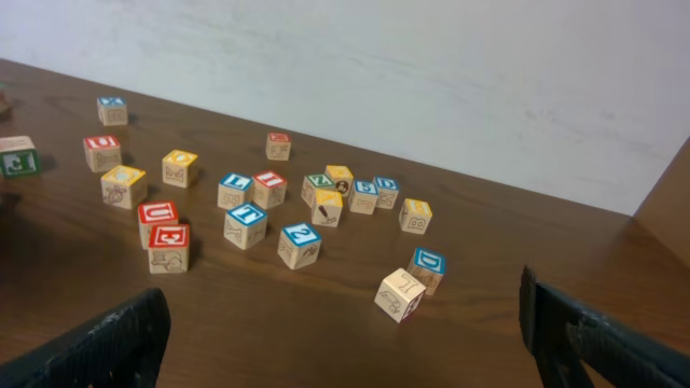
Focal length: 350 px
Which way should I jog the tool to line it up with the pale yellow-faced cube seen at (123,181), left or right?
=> Left, that's it.
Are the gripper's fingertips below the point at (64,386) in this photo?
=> No.
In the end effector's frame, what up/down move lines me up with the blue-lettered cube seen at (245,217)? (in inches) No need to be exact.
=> It's 4 in down in the gripper's frame.
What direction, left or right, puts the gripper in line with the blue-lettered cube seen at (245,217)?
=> From what I can see, left.
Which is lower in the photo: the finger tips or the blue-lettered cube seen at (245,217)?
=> In the photo, the finger tips appear lower than the blue-lettered cube seen at (245,217).
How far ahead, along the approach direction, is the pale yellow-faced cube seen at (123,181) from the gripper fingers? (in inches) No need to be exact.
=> That'd be 10 in.
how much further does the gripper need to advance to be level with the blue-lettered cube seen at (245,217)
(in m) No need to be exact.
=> About 0.23 m along the axis.
